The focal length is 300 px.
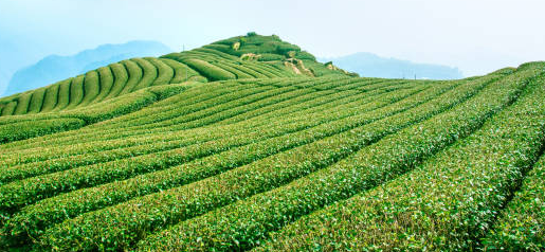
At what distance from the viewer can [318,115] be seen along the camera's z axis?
35.0m

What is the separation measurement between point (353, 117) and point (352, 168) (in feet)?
55.1

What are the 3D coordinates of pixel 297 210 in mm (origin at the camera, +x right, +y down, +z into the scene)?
(1064, 3505, 12553)

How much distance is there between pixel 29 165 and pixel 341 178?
20668mm

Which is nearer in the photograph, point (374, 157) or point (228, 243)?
point (228, 243)

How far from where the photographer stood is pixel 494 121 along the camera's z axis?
2270 cm

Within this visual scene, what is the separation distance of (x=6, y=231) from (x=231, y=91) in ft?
149

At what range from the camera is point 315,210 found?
1285cm

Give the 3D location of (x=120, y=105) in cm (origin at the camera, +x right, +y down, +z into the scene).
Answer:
(-2489, -339, 4878)

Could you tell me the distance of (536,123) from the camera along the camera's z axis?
1983 cm

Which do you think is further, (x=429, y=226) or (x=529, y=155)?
(x=529, y=155)

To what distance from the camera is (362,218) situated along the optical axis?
398 inches

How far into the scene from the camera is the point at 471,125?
23.0 m

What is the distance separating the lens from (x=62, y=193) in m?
17.0

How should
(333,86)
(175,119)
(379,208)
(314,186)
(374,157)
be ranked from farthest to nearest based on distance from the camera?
(333,86)
(175,119)
(374,157)
(314,186)
(379,208)

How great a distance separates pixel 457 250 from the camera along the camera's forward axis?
8646 mm

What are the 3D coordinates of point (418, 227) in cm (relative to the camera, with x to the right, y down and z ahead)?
(449, 310, 924)

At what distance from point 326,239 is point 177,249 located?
4.99 m

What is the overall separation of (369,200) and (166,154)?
52.6 feet

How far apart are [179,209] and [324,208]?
632cm

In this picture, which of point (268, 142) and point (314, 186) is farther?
point (268, 142)

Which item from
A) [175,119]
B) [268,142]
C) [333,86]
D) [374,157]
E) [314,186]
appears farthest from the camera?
[333,86]

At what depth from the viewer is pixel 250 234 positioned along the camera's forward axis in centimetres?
1101
